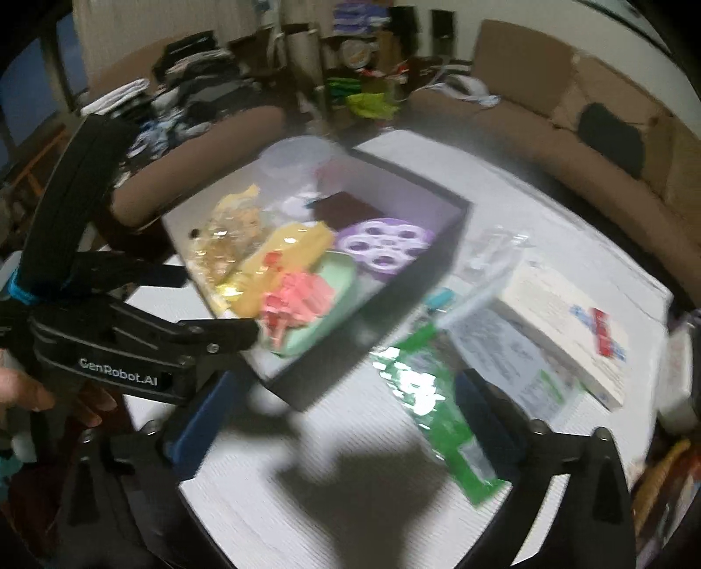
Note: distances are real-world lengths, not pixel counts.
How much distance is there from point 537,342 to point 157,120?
1.243 m

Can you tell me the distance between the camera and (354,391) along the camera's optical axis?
27.8 cm

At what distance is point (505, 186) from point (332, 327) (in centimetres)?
51.0

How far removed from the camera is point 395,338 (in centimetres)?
30.9

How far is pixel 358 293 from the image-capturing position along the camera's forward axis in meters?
0.270

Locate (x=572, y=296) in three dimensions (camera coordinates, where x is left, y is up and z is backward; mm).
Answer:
(-327, -9, -281)

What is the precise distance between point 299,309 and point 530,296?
11.28 inches

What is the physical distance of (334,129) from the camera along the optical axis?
1.370 m

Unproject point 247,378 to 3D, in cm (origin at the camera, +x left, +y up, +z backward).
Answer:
(11.3, -10.4, -29.1)

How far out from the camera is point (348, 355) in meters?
0.247

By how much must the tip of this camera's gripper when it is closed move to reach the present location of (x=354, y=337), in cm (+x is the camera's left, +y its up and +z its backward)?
(-0.8, -0.4, -10.1)

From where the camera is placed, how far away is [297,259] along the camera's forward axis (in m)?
0.307

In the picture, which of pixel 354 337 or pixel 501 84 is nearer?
pixel 354 337

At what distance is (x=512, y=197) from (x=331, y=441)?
0.535 meters

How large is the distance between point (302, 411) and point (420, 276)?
18.5cm

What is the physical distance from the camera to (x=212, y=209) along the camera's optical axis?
0.390m

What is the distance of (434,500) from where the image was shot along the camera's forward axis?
0.199 metres

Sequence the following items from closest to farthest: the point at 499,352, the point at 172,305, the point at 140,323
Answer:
1. the point at 140,323
2. the point at 499,352
3. the point at 172,305

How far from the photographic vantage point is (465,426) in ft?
0.777

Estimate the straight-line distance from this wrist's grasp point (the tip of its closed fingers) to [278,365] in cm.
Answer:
12.0

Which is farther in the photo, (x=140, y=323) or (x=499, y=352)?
(x=499, y=352)

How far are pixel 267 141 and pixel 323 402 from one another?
0.926 metres

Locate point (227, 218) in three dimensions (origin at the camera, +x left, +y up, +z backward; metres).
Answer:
(0.171, 0.106, -0.362)

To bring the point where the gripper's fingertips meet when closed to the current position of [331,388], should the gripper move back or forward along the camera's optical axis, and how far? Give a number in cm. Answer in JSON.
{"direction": "forward", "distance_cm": 14.5}

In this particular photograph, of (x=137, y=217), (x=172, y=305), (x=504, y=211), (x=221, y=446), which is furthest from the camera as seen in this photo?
(x=137, y=217)

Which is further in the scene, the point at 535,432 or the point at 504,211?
the point at 504,211

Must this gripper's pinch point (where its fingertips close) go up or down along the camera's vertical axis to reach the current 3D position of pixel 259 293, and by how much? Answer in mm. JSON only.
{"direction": "up", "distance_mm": 33}
